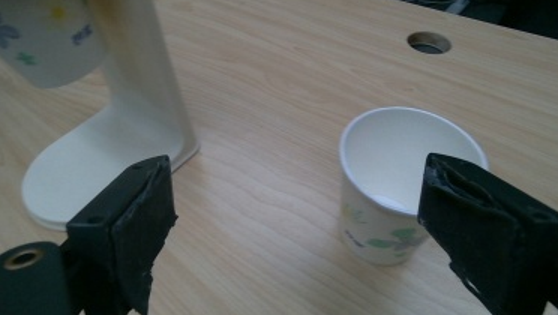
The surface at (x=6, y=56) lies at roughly 0.16 metres from the camera.
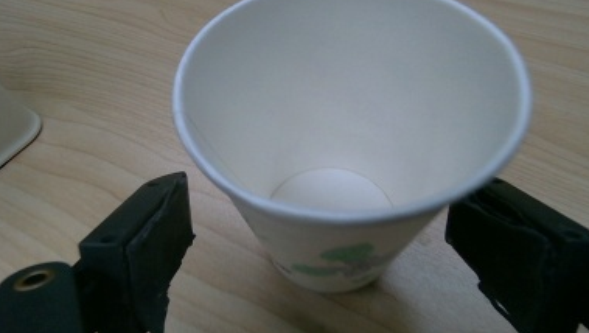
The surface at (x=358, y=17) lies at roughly 0.09 metres from the camera.
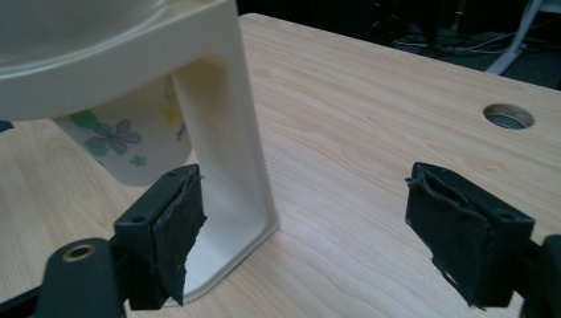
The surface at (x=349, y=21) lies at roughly 1.56 metres from the camera.
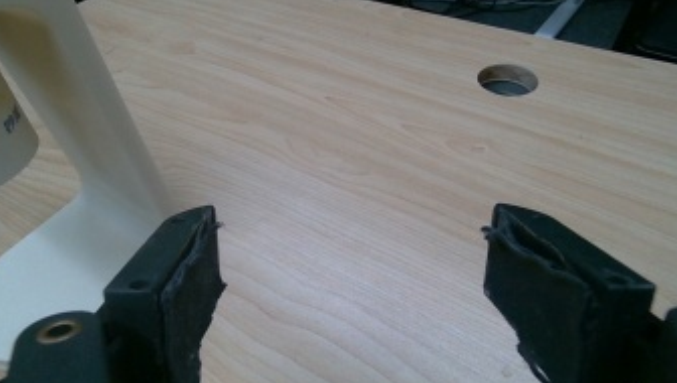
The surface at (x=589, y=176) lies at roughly 0.31 metres from the camera.
